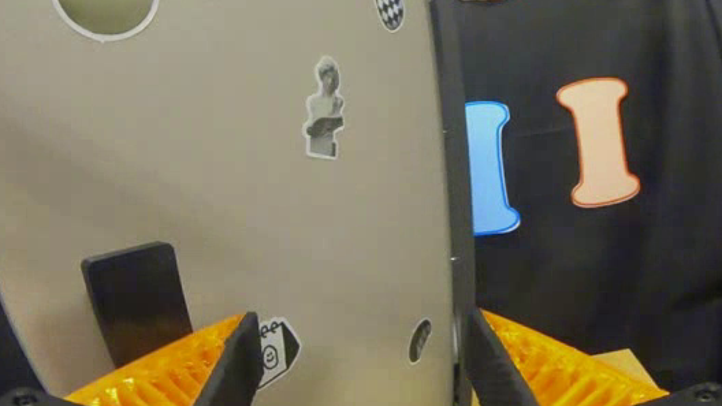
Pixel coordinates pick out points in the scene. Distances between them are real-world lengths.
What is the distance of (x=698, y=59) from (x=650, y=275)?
573mm

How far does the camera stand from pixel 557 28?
0.840m

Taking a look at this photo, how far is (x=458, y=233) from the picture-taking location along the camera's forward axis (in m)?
0.410

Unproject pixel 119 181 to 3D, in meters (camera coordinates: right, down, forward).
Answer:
(-0.091, -0.006, 0.148)

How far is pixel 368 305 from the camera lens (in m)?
0.303

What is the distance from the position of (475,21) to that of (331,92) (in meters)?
0.761

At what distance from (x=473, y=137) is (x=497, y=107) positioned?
0.286 feet

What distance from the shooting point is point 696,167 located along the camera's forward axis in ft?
2.501

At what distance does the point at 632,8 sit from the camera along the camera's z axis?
0.794 metres

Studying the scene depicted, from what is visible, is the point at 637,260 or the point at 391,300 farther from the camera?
the point at 637,260

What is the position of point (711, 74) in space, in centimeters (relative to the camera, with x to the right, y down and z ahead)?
(77.6, -28.0, 69.7)

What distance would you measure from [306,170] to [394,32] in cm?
15.8

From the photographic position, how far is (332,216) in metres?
0.264

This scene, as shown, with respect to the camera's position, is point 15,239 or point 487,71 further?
point 487,71

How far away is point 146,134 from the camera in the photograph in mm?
156

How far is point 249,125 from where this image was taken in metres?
0.203

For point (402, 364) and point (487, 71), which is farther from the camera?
point (487, 71)

